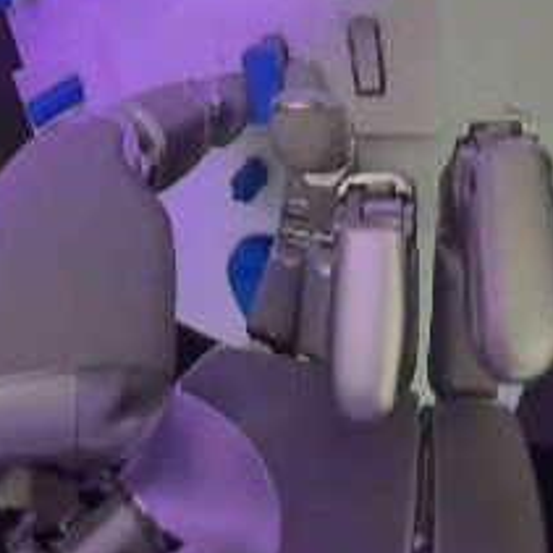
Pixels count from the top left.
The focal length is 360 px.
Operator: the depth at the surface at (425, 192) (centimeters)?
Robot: 13.4
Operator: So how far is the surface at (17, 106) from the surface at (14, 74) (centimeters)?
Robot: 6.4
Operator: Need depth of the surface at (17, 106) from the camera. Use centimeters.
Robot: 29.5
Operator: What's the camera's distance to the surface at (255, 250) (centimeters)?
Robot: 19.5
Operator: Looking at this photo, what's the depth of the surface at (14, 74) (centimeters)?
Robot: 24.3
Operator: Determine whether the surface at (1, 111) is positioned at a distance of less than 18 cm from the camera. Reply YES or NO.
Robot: NO
